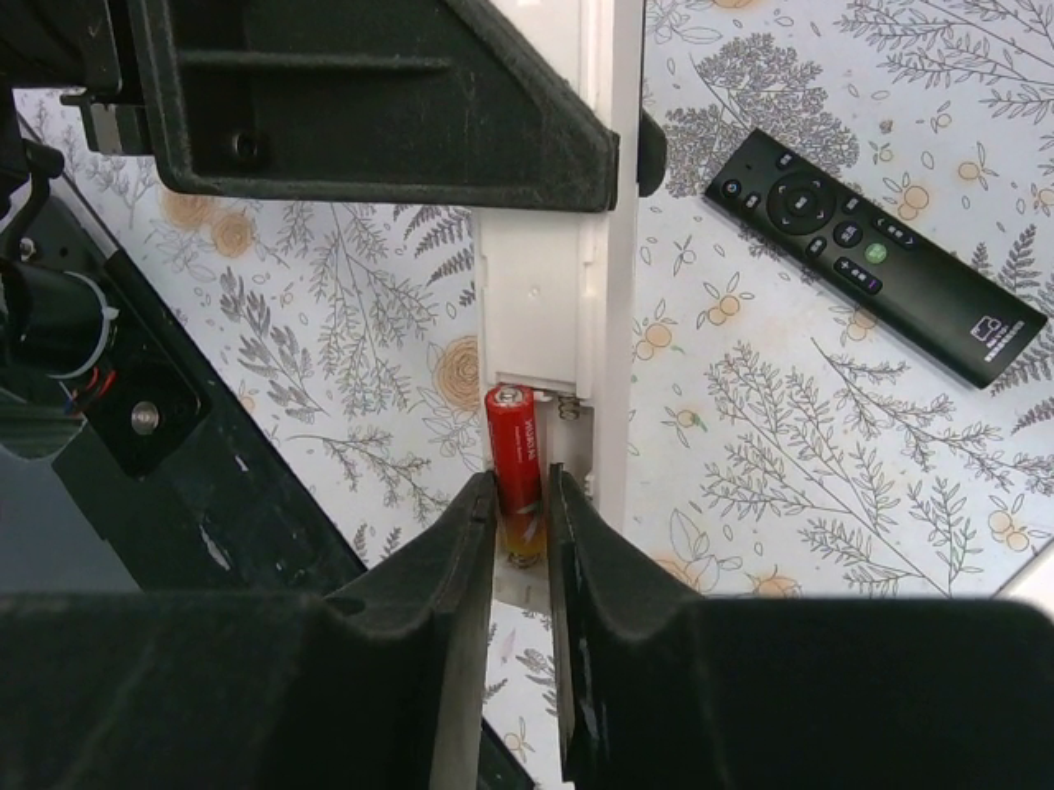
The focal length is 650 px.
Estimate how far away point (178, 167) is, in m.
0.120
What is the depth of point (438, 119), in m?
0.115
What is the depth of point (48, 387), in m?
0.408
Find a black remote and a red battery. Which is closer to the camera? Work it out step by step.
Black remote: at (975, 328), depth ~ 27.3 cm
Red battery: at (511, 404), depth ~ 13.5 cm
Comparison: 13.5 < 27.3
Answer: red battery
